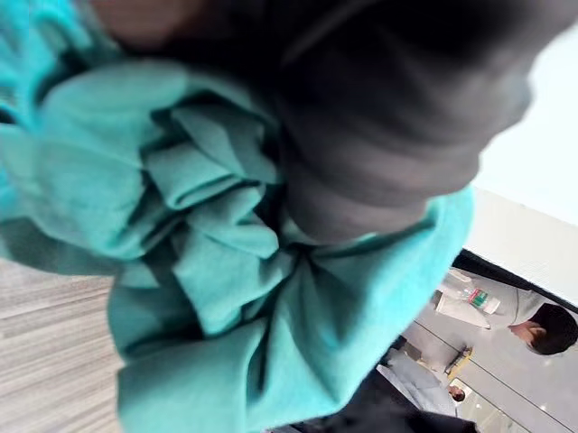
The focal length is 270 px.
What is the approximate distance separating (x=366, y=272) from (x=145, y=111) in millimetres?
70

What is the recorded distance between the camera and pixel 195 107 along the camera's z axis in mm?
68

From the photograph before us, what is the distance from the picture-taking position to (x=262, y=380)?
3.05 inches

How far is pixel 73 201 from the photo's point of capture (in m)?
0.072

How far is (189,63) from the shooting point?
64mm

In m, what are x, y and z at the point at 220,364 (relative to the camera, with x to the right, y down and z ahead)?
(-0.021, 0.038, 0.075)

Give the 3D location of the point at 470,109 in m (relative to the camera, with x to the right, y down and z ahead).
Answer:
(0.038, -0.026, 0.061)

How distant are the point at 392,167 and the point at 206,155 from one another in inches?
1.88

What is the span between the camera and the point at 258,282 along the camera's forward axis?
77mm

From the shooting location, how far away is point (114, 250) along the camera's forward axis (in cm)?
7.6

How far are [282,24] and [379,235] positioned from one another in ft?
0.182

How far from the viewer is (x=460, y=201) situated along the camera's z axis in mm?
87

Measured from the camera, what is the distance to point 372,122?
6.5 centimetres

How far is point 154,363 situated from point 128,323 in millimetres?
14

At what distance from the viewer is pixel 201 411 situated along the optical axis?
7.7 cm

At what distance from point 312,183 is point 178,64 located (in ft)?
0.136

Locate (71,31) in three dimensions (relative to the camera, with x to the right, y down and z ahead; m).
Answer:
(-0.052, -0.045, 0.063)

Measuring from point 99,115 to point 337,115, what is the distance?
0.056m
